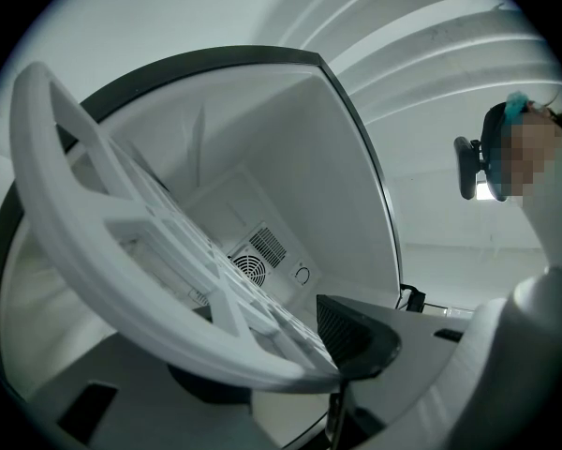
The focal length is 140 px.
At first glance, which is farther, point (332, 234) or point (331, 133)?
point (332, 234)

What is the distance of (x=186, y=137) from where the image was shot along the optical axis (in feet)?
0.23

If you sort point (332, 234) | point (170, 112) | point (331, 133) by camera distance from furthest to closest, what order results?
point (332, 234)
point (331, 133)
point (170, 112)

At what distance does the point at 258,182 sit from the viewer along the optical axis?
266mm

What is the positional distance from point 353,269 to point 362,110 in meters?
0.89

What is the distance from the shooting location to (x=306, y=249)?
33.3 centimetres

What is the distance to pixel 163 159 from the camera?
2.72 inches

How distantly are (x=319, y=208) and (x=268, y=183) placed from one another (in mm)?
104

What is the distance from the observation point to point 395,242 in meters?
0.16

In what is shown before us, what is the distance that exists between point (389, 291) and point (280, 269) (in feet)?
0.76

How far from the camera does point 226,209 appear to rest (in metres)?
0.24

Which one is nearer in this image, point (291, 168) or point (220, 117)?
point (220, 117)

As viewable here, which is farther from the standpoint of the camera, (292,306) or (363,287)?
(292,306)

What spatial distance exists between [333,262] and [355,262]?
6.1cm

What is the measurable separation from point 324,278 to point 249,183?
0.30 m

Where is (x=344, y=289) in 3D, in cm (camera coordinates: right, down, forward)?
(14.9, 15.2, 30.0)

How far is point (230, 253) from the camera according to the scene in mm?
249

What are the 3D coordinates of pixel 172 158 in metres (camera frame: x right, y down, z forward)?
(-0.073, -0.044, 0.077)

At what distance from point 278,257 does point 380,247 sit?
0.20 metres

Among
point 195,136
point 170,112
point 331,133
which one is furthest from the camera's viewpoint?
point 331,133

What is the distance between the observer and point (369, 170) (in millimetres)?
120

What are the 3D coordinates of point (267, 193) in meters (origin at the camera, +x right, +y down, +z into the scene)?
(-0.027, -0.062, 0.275)

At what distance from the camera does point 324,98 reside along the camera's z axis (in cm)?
9.8
